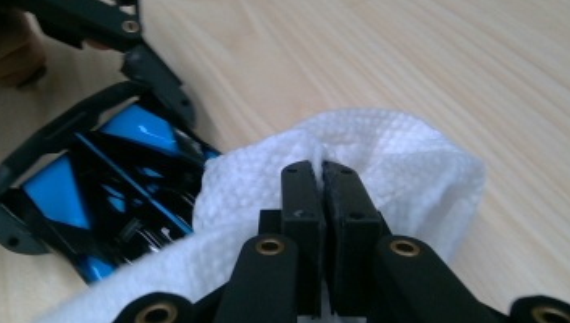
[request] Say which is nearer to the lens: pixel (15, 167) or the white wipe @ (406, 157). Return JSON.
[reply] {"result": "white wipe @ (406, 157)"}
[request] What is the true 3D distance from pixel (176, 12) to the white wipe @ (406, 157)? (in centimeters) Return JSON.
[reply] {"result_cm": 19.1}
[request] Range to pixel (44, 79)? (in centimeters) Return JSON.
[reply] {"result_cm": 19.7}
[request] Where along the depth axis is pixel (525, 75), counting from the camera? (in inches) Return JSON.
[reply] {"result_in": 7.2}
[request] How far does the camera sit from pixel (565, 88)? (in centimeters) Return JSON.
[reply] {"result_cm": 17.7}
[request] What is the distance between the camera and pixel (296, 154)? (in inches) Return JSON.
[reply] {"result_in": 3.8}
